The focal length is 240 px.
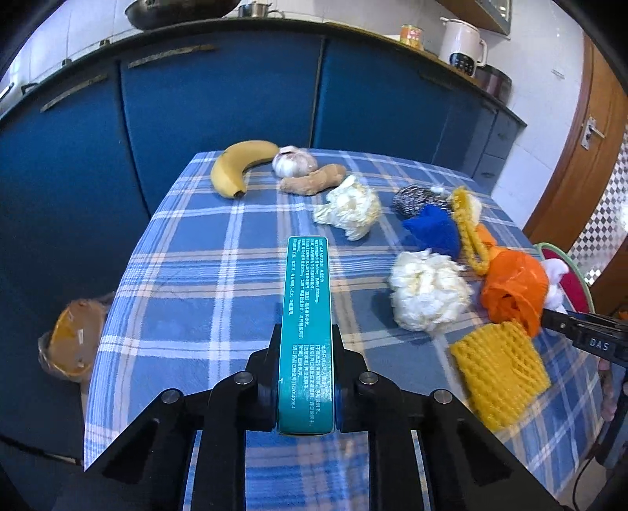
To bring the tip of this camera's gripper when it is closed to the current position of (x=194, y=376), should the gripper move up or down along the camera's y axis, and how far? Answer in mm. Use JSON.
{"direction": "down", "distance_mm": 30}

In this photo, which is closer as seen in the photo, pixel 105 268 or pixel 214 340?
pixel 214 340

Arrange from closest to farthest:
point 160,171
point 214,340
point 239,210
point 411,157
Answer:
point 214,340
point 239,210
point 160,171
point 411,157

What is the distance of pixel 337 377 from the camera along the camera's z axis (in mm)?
79

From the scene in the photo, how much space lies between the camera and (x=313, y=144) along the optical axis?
496 mm

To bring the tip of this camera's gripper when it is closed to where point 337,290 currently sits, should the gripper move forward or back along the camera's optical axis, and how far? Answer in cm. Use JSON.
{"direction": "forward", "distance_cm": 5.1}

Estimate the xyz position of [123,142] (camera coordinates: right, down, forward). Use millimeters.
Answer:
(-334, -228, 294)

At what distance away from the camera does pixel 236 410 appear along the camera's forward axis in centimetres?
5.9

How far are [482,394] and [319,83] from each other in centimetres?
54.7

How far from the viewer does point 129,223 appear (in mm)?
408

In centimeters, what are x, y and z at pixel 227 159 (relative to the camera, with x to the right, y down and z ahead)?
(-9.5, -12.7, 25.1)

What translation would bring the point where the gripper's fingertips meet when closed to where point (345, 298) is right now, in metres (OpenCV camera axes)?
(0.027, -0.013, 0.045)

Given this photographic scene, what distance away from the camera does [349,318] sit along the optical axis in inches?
6.49

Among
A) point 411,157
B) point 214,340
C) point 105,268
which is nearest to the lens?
point 214,340

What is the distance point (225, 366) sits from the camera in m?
0.13

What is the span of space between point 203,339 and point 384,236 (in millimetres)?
186

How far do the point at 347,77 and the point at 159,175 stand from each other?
0.44 m

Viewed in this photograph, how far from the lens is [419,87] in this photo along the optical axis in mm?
459

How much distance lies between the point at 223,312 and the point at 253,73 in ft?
1.37

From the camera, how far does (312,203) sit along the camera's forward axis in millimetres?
257

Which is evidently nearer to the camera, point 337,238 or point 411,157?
point 337,238

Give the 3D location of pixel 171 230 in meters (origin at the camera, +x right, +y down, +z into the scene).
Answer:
(-0.135, -0.038, 0.209)

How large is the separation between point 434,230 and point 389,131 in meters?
0.50

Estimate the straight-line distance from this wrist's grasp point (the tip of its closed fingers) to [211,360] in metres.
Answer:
0.06

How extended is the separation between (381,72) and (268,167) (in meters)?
0.39

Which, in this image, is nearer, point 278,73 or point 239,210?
point 239,210

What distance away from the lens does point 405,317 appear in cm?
14.3
